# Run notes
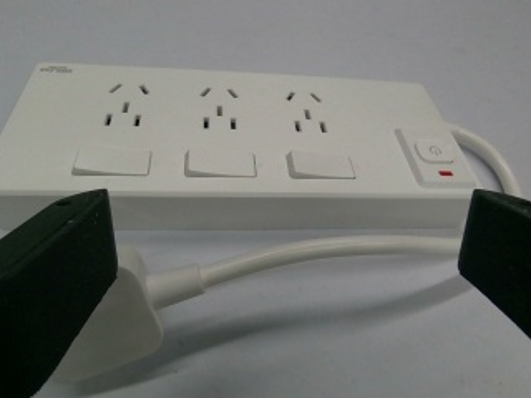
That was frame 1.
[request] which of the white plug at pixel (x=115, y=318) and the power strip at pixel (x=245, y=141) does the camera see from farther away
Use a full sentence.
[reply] Between the power strip at pixel (x=245, y=141) and the white plug at pixel (x=115, y=318), the one that lies farther from the camera is the power strip.
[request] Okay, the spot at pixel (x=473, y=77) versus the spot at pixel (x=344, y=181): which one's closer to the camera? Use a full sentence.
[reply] Looking at the spot at pixel (x=473, y=77) and the spot at pixel (x=344, y=181), what sits nearer the lens is the spot at pixel (x=344, y=181).
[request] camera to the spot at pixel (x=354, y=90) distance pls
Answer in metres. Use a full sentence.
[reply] In camera coordinates, the spot at pixel (x=354, y=90) has a depth of 0.202m.
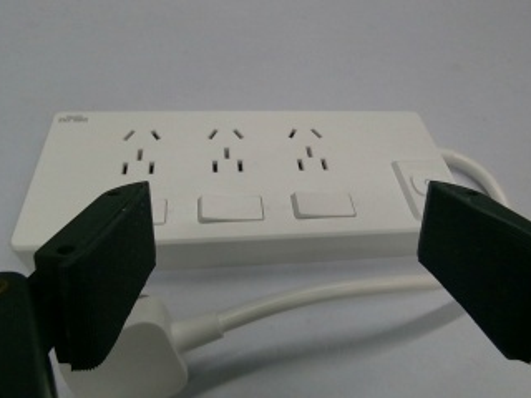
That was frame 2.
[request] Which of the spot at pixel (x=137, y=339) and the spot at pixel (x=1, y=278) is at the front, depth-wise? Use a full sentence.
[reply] Of the spot at pixel (x=137, y=339) and the spot at pixel (x=1, y=278), the lower depth value goes to the spot at pixel (x=1, y=278).
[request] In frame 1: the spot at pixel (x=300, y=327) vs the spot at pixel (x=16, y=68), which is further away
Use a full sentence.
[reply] Comparing the spot at pixel (x=16, y=68) and the spot at pixel (x=300, y=327), the more distant object is the spot at pixel (x=16, y=68).
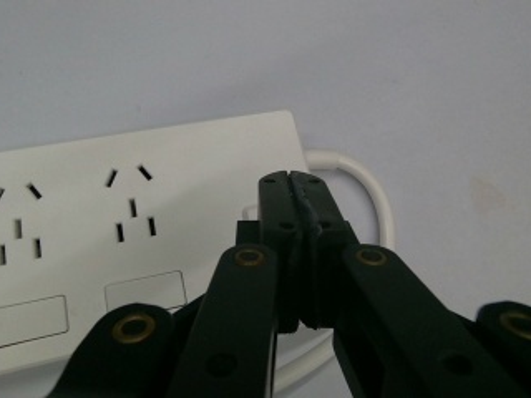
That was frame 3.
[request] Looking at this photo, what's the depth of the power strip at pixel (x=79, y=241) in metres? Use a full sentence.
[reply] Relative to the camera, the power strip at pixel (x=79, y=241) sits at a depth of 0.142m.
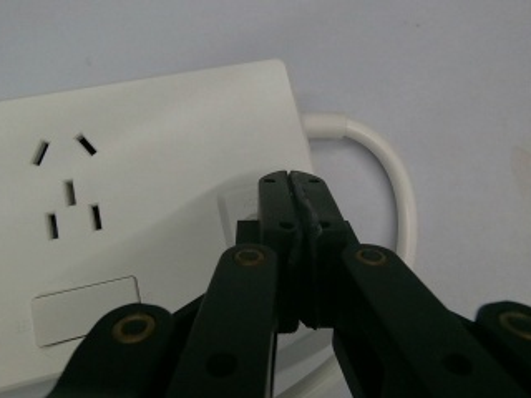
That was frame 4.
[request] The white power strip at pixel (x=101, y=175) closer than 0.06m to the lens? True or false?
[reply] false
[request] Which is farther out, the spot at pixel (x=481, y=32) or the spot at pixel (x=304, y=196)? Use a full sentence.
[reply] In this photo, of the spot at pixel (x=481, y=32) and the spot at pixel (x=304, y=196), the more distant one is the spot at pixel (x=481, y=32).
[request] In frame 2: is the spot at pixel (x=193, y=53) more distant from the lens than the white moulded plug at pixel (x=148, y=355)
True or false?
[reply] true
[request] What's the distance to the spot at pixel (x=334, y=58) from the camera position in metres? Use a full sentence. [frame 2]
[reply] The spot at pixel (x=334, y=58) appears at a camera distance of 0.301m.
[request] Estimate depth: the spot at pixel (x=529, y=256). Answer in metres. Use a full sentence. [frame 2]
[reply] Measured from the camera, the spot at pixel (x=529, y=256) is 0.071m away.
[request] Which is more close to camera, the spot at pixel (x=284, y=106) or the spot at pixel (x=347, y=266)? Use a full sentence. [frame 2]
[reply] Of the spot at pixel (x=347, y=266) and the spot at pixel (x=284, y=106), the one nearer the lens is the spot at pixel (x=347, y=266).
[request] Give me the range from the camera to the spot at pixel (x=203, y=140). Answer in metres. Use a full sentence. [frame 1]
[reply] Looking through the camera, the spot at pixel (x=203, y=140) is about 0.163m away.
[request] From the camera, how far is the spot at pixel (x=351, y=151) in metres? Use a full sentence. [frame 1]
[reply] The spot at pixel (x=351, y=151) has a depth from the camera of 0.170m.
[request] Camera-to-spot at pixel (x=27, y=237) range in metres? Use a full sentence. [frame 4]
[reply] Seen from the camera, the spot at pixel (x=27, y=237) lies at a depth of 0.107m.
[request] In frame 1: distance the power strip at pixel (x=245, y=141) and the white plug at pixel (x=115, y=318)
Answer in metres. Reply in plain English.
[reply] Straight-line distance, the power strip at pixel (x=245, y=141) to the white plug at pixel (x=115, y=318): 0.092m.
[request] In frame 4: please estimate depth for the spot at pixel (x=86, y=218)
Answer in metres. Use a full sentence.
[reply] The range from the camera to the spot at pixel (x=86, y=218) is 0.109m.
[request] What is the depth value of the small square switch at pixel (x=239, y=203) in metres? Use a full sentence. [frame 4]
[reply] The z-distance from the camera to the small square switch at pixel (x=239, y=203) is 0.113m.
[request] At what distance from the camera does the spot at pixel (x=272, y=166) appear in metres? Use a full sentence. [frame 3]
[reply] The estimated depth of the spot at pixel (x=272, y=166) from the camera is 0.161m.
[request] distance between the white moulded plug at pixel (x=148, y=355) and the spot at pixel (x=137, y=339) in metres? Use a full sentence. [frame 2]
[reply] A straight line from the white moulded plug at pixel (x=148, y=355) to the spot at pixel (x=137, y=339) would be 0.008m long.
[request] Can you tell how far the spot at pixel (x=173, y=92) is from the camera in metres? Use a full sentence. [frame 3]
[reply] The estimated depth of the spot at pixel (x=173, y=92) from the camera is 0.192m.
